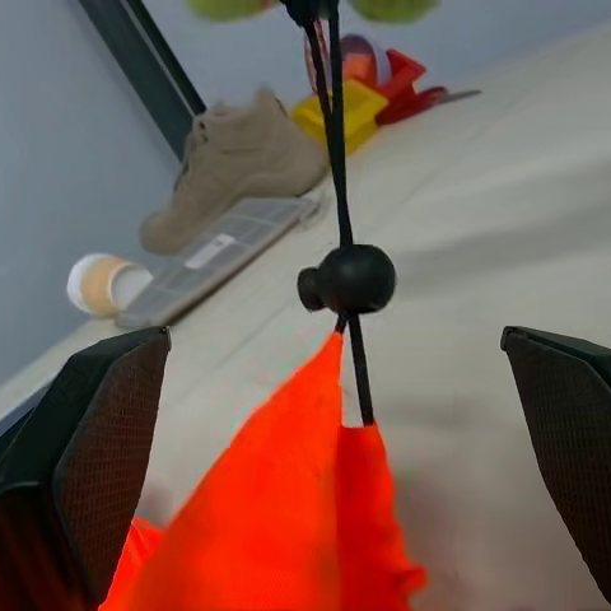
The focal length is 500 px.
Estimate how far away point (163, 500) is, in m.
0.219
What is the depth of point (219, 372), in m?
0.305
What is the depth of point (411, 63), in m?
0.729
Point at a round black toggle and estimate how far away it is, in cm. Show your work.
Location: (355, 279)
Edges: (346, 246), (346, 313)
Size in pixels = 313 - 246 = 67 px
Actual size ≈ 1.5 cm
Distance from the camera = focal length × actual size / size in pixels = 500 × 1.5 / 67 = 11.2 cm
